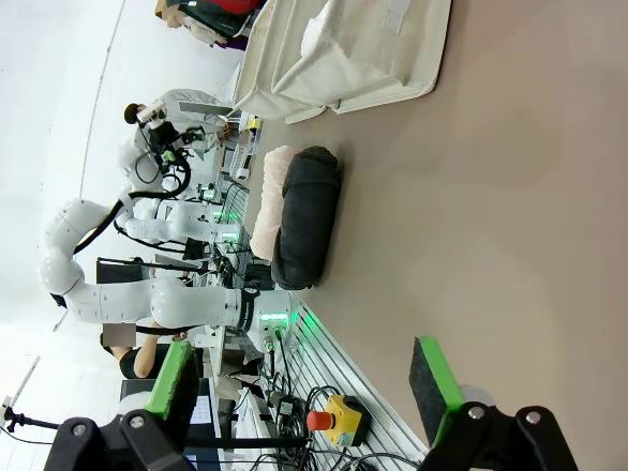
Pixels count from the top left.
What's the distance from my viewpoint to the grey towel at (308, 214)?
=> Around 21 inches.
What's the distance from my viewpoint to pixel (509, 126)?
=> Around 11 inches.
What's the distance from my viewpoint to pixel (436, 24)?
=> Around 14 inches.
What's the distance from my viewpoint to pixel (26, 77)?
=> Around 146 inches.
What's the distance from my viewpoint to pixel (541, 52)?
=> Around 10 inches.
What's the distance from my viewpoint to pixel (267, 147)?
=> Around 43 inches.
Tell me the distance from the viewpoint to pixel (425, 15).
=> 14 inches from the camera.
